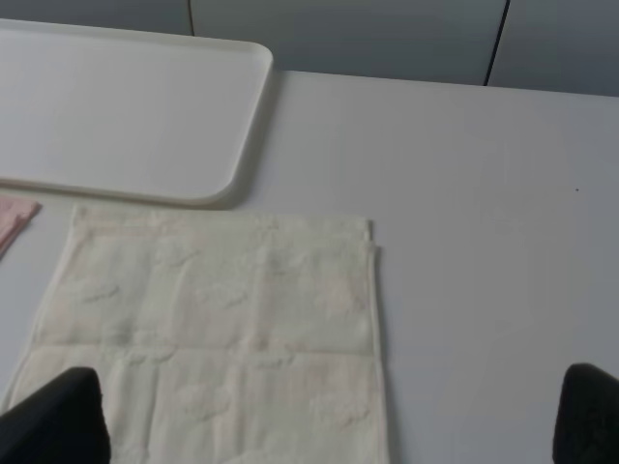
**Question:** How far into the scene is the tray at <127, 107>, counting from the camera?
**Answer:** 597 mm

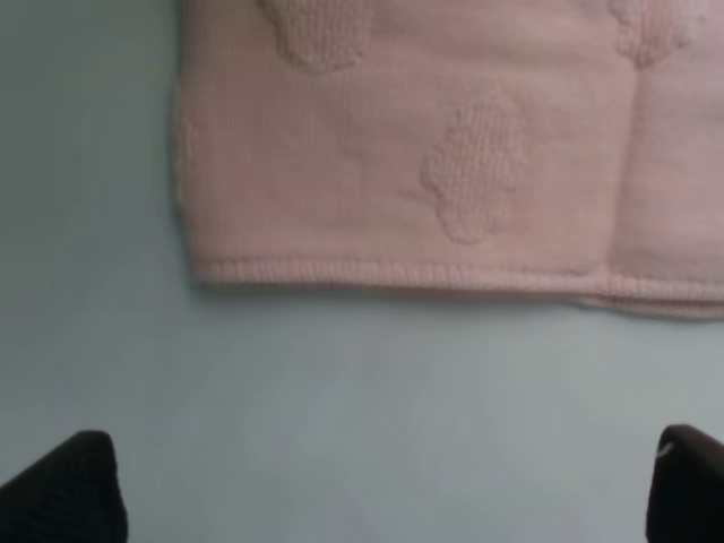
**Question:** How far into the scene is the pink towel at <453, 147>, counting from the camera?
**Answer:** 179 mm

